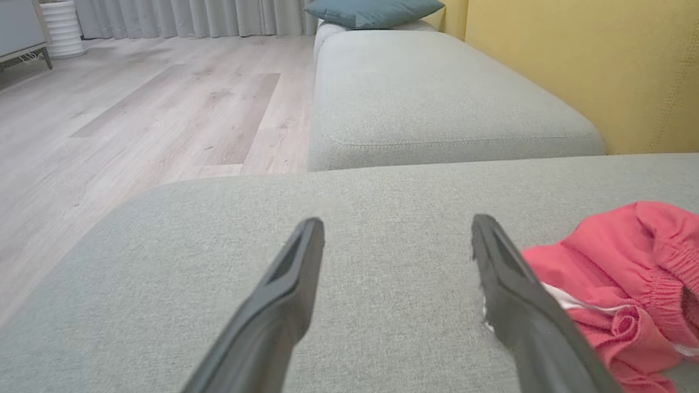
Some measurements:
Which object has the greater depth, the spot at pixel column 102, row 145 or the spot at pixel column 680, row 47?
spot at pixel column 102, row 145
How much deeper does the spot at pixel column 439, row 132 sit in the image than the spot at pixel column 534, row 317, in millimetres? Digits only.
593
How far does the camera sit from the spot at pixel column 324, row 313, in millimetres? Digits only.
284
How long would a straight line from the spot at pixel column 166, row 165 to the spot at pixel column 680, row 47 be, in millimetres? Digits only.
1419
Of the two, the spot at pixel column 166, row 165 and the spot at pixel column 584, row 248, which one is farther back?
spot at pixel column 166, row 165
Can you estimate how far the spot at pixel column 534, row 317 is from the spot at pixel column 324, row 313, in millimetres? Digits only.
230
